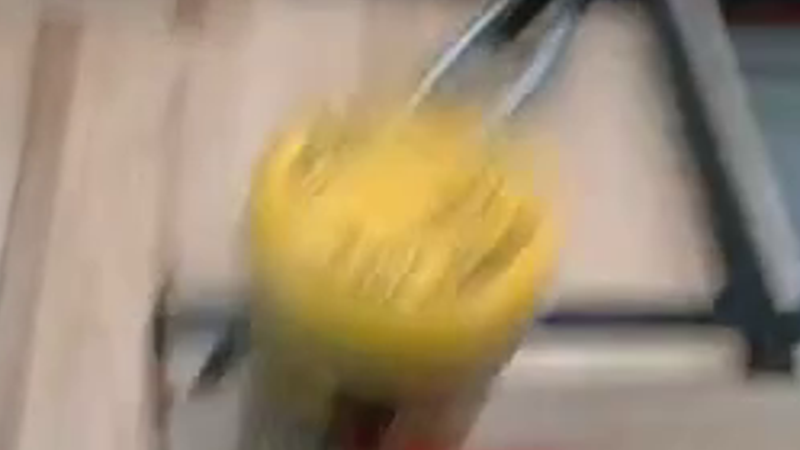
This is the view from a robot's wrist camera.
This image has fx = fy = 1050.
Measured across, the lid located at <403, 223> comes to 47 mm.
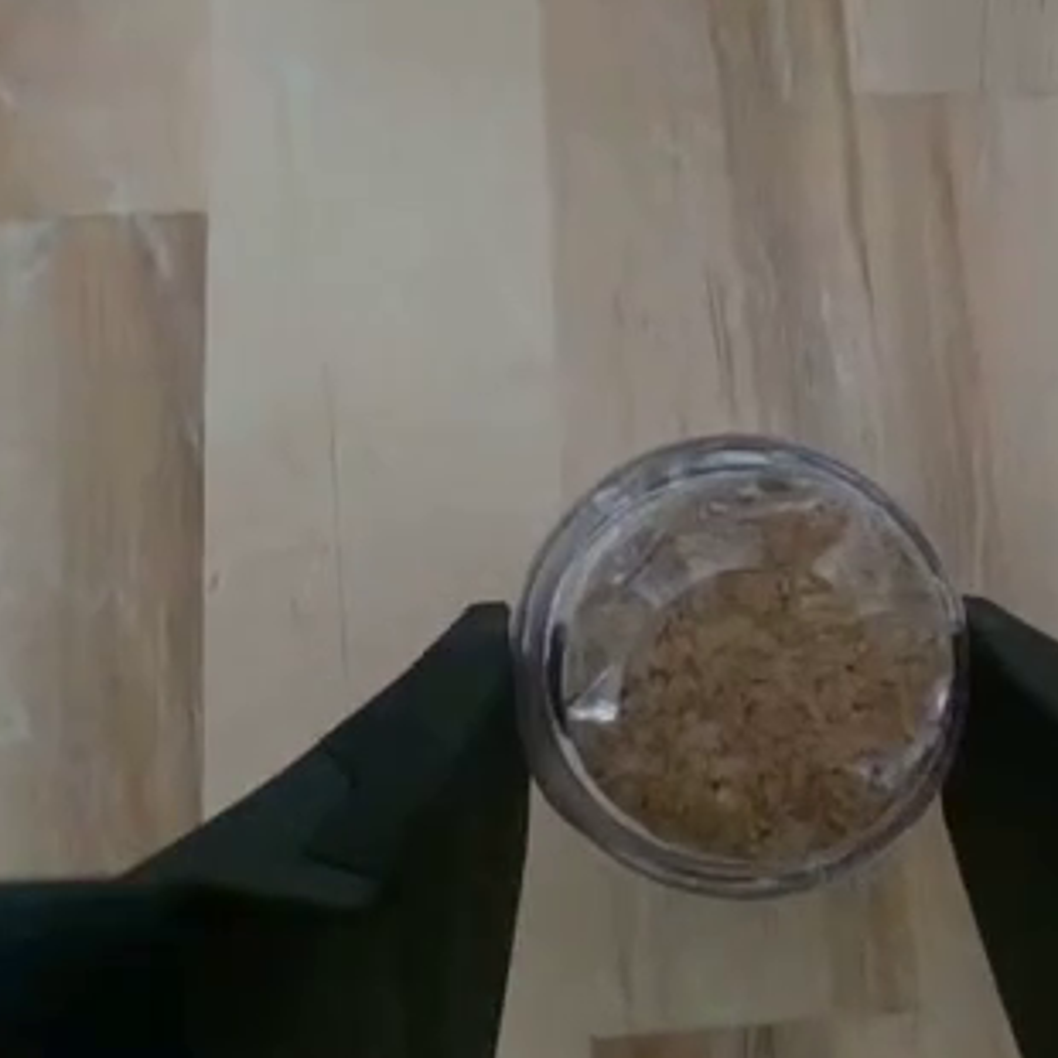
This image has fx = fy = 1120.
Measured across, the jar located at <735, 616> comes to 37 mm.
